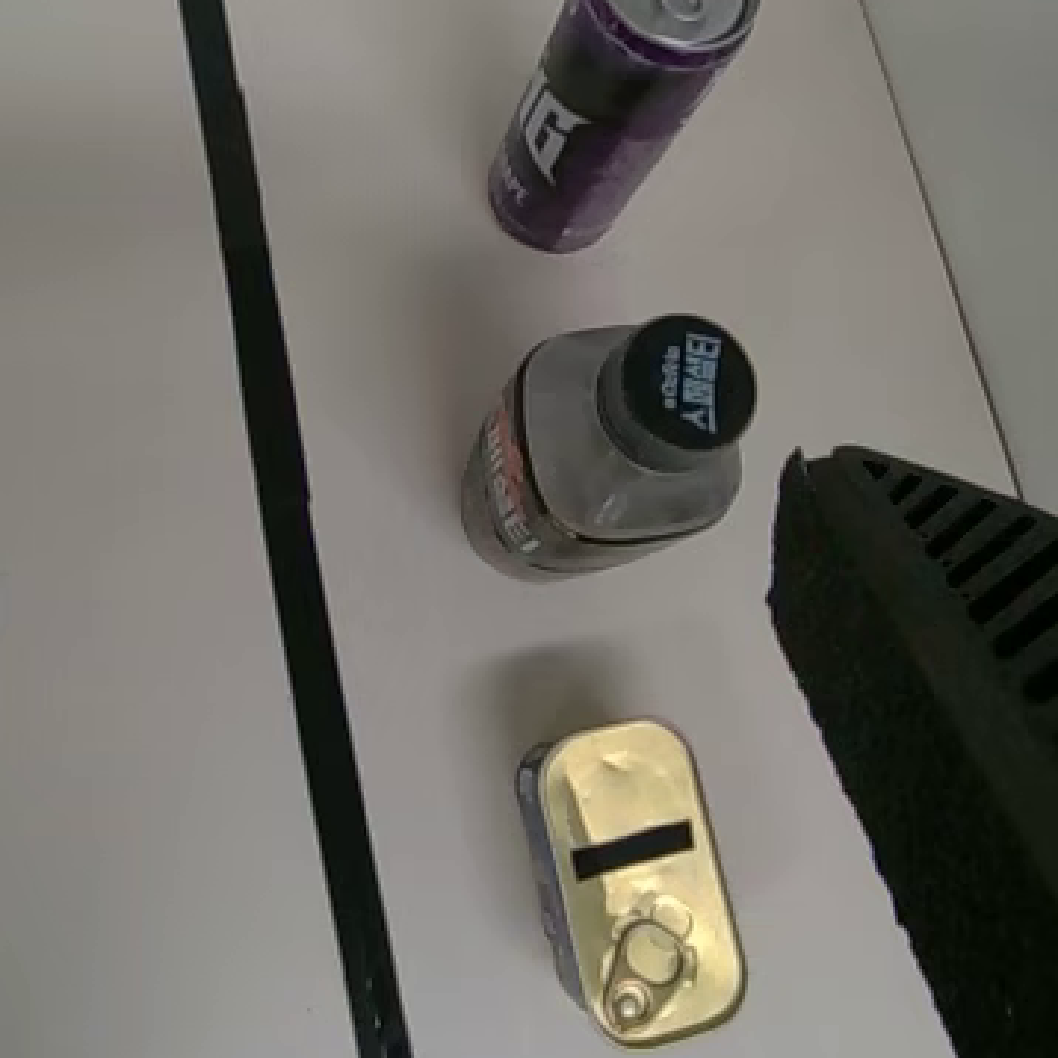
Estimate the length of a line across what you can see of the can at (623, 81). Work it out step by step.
True span ~ 5.2 cm
Endpoints: (551, 41), (687, 118)
Span in the image = sqrt((687 - 551)**2 + (118 - 41)**2) = 156 px
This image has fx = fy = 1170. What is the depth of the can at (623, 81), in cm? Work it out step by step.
Distance = focal length * true span / span in the image = 1170 * 5.2 / 156 = 39.0 cm
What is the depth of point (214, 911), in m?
0.398
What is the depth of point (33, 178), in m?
0.460
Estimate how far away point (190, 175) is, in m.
0.472
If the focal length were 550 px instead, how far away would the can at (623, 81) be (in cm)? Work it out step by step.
Distance = focal length * true span / span in the image = 550 * 5.2 / 156 = 18.3 cm
